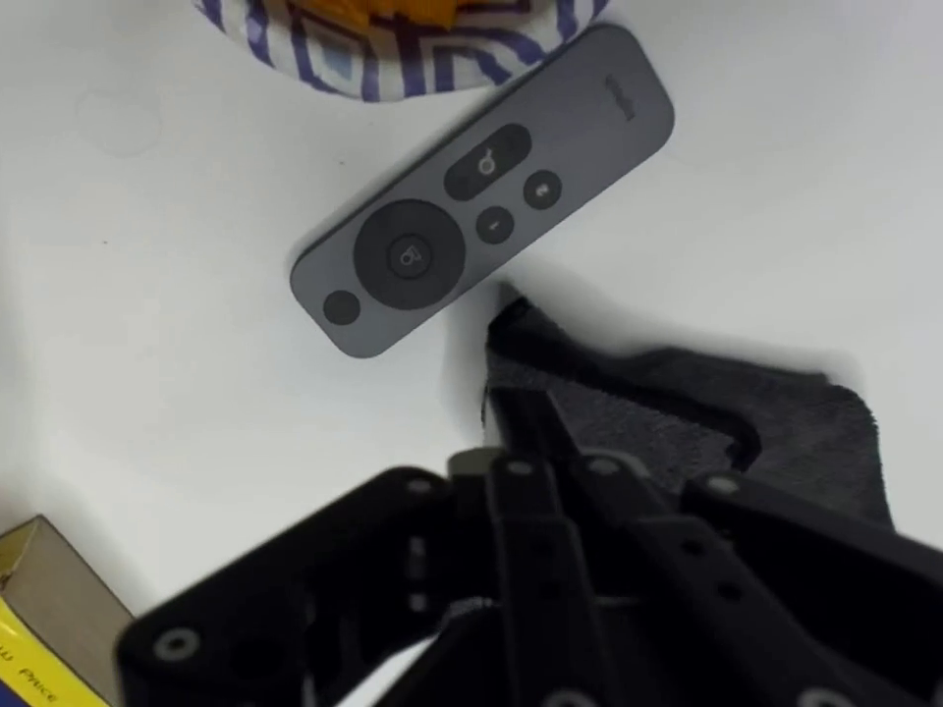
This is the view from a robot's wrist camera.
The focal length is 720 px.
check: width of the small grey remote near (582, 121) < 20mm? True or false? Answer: false
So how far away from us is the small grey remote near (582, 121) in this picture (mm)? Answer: ~241mm
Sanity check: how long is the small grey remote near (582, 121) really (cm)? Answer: ~14.1cm
